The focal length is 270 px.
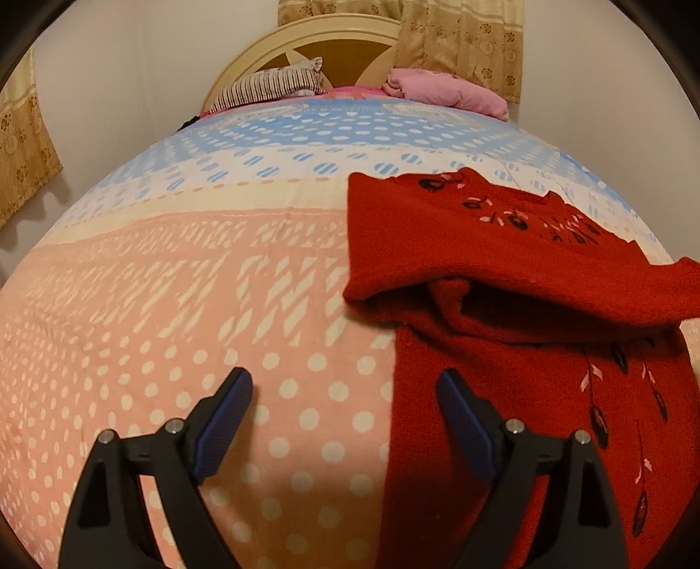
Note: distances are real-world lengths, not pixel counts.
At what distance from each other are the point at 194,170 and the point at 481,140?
1.941 ft

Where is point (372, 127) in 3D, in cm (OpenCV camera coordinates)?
(6.7, -36.3, 48.0)

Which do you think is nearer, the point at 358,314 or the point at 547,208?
the point at 358,314

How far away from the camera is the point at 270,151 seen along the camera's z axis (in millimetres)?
362

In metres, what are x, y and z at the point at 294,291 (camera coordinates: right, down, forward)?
(-0.030, -0.004, 0.167)

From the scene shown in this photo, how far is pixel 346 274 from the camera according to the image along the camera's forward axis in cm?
17.6

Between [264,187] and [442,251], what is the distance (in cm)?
22.1

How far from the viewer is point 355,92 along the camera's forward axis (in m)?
1.04

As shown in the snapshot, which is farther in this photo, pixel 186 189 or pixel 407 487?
pixel 186 189

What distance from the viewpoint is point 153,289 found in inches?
7.01

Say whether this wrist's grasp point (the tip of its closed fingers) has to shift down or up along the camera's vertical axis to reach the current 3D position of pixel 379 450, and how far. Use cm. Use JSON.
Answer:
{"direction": "down", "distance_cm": 3.0}

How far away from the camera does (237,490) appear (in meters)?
0.09

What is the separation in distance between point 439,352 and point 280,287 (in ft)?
0.34

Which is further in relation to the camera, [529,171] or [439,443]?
[529,171]

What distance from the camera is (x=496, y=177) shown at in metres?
0.31

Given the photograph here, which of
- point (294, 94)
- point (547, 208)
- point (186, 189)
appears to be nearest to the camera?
point (547, 208)

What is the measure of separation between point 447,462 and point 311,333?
9.5cm

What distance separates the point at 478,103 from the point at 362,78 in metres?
0.72

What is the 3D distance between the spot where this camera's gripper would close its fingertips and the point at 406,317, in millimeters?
43

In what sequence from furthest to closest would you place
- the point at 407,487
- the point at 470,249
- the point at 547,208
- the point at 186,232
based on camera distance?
1. the point at 547,208
2. the point at 186,232
3. the point at 470,249
4. the point at 407,487

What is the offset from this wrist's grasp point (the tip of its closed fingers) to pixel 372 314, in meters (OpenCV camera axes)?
(0.017, -0.026, 0.015)

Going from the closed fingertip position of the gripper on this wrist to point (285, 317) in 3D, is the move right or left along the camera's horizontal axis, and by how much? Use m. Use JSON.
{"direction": "left", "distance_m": 0.032}

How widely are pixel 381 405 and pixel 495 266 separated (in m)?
0.09

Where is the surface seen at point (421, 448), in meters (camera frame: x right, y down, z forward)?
(0.034, 0.063, 0.095)

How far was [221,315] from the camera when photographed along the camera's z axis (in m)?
0.16

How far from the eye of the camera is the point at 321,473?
95mm

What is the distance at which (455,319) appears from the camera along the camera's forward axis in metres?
0.12
